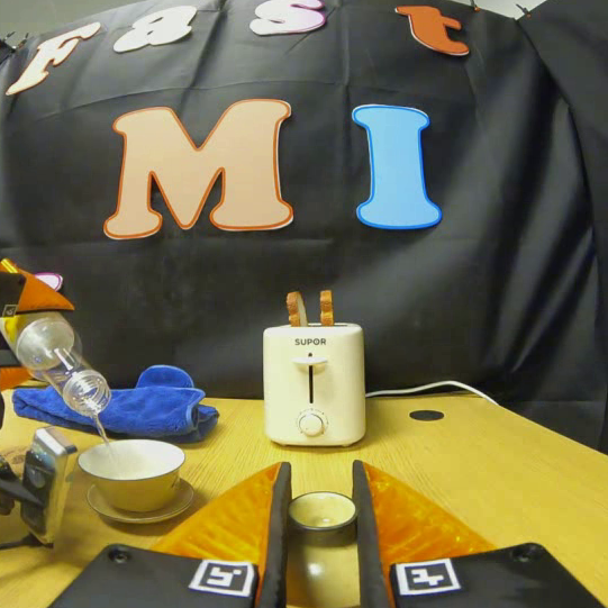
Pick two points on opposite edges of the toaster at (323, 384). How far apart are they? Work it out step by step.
Physical size ≈ 12.2 cm
Endpoints: (263, 384), (363, 384)
Size in the image = 363 − 263 = 100 px
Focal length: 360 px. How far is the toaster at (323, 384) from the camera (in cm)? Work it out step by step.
Distance = focal length × physical size / size in the image = 360 × 12.2 / 100 = 43.9 cm
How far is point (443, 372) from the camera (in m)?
0.657
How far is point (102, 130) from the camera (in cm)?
61.5
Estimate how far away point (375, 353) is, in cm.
66.3
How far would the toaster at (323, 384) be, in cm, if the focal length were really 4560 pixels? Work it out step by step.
Distance = focal length × physical size / size in the image = 4560 × 12.2 / 100 = 556.3 cm
